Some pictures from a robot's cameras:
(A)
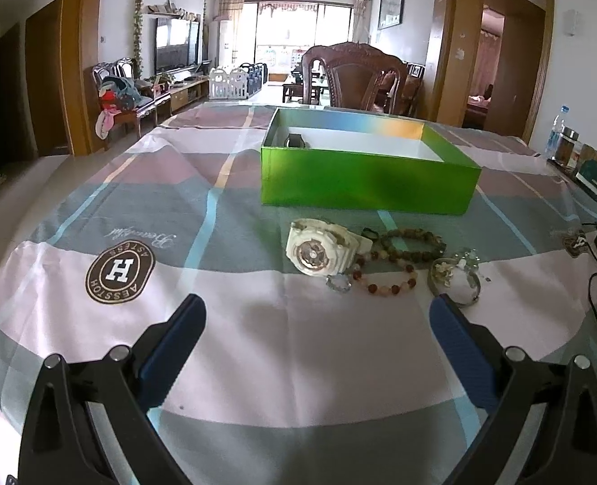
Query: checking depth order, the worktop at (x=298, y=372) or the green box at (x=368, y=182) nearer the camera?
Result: The worktop is nearer the lens.
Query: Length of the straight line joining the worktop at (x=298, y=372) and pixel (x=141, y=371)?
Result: The distance is about 5.0 in.
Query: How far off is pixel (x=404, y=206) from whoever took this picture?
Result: I'd say 12.7 in.
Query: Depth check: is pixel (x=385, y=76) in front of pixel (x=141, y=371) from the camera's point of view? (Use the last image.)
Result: no
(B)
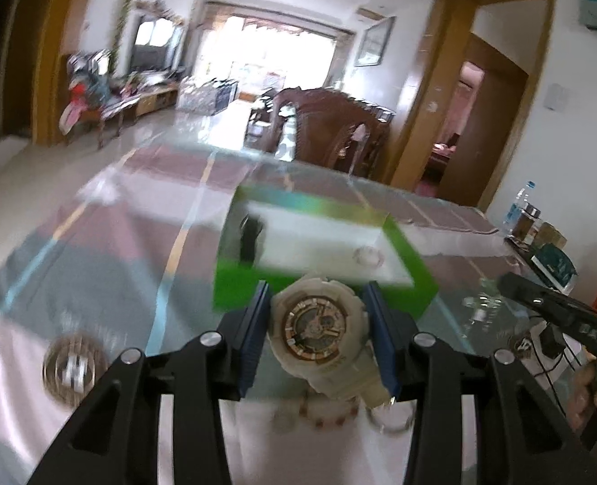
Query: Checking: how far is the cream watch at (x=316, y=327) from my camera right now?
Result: Around 4.4 in.
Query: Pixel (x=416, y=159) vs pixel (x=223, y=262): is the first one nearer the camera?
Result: no
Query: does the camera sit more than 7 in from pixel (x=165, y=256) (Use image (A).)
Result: yes
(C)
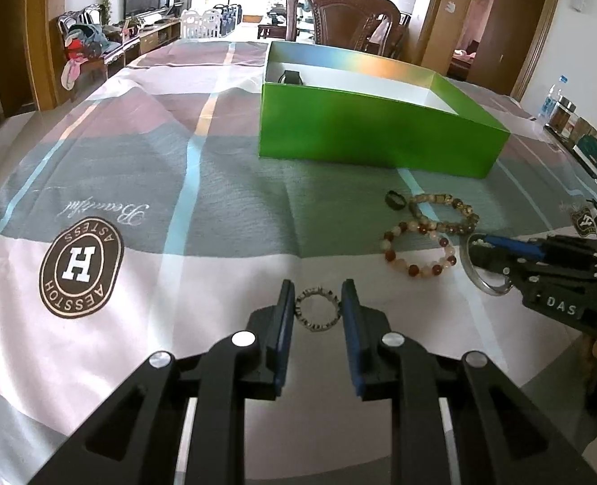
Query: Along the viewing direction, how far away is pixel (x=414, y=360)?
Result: Around 2.7 in.
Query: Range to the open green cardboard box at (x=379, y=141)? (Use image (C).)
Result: Close to 9.3 in.
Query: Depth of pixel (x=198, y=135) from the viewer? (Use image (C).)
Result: 10.2 in.
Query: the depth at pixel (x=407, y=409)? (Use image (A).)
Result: Looks like 5.8 in.
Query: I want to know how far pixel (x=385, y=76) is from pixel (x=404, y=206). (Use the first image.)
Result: Around 36.6 in, point to point.
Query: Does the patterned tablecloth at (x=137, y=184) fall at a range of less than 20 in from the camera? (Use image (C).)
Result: yes
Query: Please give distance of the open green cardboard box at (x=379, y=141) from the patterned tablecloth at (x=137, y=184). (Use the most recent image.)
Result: Roughly 8.7 in.
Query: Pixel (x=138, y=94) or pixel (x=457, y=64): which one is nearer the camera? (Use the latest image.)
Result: That's pixel (x=138, y=94).
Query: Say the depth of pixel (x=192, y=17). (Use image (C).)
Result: Depth: 125.3 in.
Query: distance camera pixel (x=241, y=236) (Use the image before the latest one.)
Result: 15.3 in from the camera.
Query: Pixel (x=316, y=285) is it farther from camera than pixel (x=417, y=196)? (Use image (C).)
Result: no
